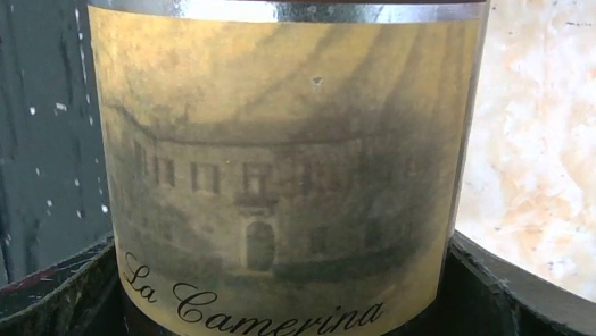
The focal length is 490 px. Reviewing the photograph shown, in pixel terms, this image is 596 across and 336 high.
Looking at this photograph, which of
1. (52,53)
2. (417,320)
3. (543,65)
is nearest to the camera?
(417,320)

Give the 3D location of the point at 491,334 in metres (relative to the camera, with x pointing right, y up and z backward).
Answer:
(0.035, -0.030, -0.089)

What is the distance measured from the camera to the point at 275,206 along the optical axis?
0.238 ft

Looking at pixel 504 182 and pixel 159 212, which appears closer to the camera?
pixel 159 212

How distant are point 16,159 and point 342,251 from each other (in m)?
0.228

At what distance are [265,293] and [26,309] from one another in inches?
1.48

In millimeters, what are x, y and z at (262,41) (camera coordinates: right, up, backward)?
(-5, 17, -64)

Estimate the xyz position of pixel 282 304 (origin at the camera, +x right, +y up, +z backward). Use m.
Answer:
(-0.002, -0.022, -0.079)

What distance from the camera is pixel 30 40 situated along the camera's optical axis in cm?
24.0

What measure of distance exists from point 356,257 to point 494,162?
228 millimetres

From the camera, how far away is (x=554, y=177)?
11.27 inches

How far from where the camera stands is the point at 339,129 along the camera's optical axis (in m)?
0.069

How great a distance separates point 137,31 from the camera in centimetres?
6.8

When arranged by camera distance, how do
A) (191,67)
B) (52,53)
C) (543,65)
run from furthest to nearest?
(543,65)
(52,53)
(191,67)

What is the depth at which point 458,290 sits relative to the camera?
0.105 metres

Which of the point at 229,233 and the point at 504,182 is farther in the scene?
the point at 504,182

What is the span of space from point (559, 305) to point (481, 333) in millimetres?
17

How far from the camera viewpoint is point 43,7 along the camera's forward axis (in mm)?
239

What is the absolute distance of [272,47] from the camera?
6.4 cm

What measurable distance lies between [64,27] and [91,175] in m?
0.075

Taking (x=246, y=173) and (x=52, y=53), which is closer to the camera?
(x=246, y=173)

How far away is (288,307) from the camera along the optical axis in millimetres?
79
